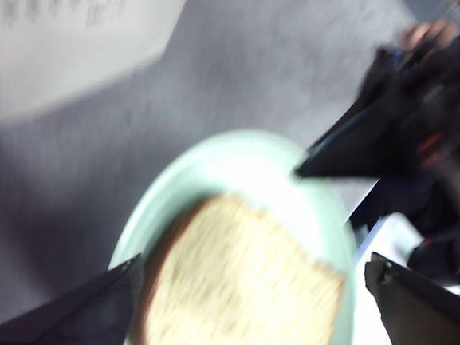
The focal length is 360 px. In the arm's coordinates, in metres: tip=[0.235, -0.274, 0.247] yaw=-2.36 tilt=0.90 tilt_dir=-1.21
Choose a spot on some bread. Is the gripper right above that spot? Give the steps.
Bread: at (241, 311)
Spot straight below the gripper: (215, 297)
Offset right in the picture ~ 0.013 m
Offset up in the picture ~ -0.006 m
Picture right, in the arm's axes = (cos(yaw), sin(yaw)) = (cos(-2.36), sin(-2.36)) = (-0.710, -0.704)
Picture up, in the arm's axes = (-sin(yaw), cos(yaw)) = (0.704, -0.710)
Move = offset right * picture right + offset up * picture up = 0.013 * (-0.710, -0.704) + (-0.006) * (0.704, -0.710) = (-0.013, -0.005) m
Goal = tip + move = (0.235, -0.274) + (-0.013, -0.005) = (0.222, -0.279) m
Distance to move = sqrt((-0.013)**2 + (-0.005)**2) = 0.014 m
Lined up (within 0.02 m)? 0.014 < 0.02, so yes
